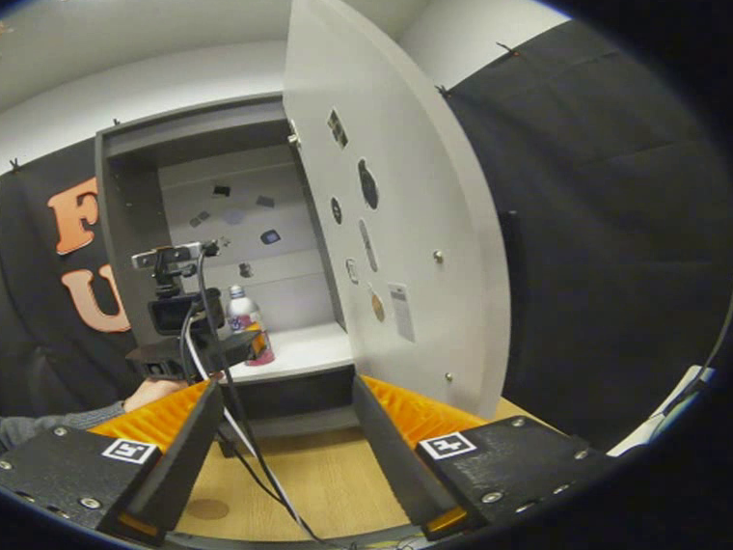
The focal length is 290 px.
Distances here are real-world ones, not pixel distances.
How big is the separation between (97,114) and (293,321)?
116.5 centimetres

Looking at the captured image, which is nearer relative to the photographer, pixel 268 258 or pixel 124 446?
pixel 124 446

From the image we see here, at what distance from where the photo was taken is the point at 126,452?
1.82 inches

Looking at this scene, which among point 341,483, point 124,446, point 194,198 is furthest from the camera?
point 194,198

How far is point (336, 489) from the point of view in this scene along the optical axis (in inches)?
18.03

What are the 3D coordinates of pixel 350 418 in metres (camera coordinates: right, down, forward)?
(-0.015, 0.425, 0.686)

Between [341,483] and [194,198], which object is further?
[194,198]

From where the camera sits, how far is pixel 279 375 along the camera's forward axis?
564 millimetres

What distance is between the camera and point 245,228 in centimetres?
80.3

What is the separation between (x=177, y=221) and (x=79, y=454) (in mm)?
857

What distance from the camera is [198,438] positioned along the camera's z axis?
0.08 metres

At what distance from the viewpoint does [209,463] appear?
510 mm

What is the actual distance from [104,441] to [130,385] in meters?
1.02

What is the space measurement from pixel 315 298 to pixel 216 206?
0.45 metres

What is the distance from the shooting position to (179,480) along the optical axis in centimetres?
5.6

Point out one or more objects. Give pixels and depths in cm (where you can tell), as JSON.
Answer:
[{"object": "open door", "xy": [405, 199]}, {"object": "round brown coaster", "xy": [207, 508]}, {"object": "bottle", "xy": [242, 307]}, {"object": "cable", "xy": [251, 448]}, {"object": "wooden table", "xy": [329, 480], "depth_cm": 49.1}]

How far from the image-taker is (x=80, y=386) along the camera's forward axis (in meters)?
0.52

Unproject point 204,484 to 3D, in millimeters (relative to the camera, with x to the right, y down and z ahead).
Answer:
(-323, 579, 424)
